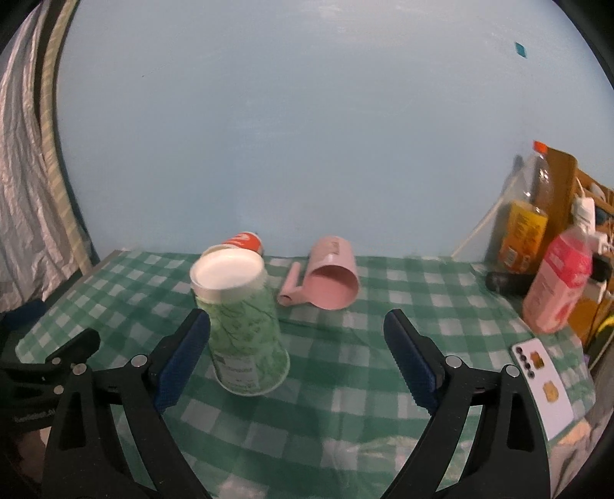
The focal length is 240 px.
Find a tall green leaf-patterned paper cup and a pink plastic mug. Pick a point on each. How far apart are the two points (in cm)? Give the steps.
Tall green leaf-patterned paper cup: pixel (250, 357), depth ≈ 18.3 cm
Pink plastic mug: pixel (331, 286), depth ≈ 35.3 cm
Offset across the image ≈ 9.7 cm
Depth offset = 35.3 − 18.3 = 17.0 cm
Straight-line distance = √(offset across the image² + depth offset²) = √(9.7² + 17.0²) = 19.6 cm
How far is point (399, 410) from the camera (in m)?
0.178
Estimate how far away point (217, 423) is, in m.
0.173
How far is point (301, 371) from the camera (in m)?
0.232
